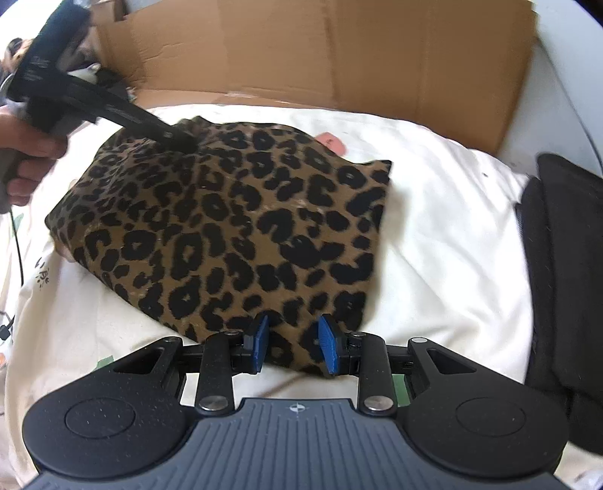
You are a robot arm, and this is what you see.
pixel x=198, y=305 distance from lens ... 0.168 m
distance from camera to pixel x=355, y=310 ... 0.163 m
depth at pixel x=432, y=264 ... 0.186 m
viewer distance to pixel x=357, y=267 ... 0.174 m
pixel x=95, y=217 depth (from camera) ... 0.200 m
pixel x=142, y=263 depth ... 0.184 m
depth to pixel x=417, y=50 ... 0.221 m
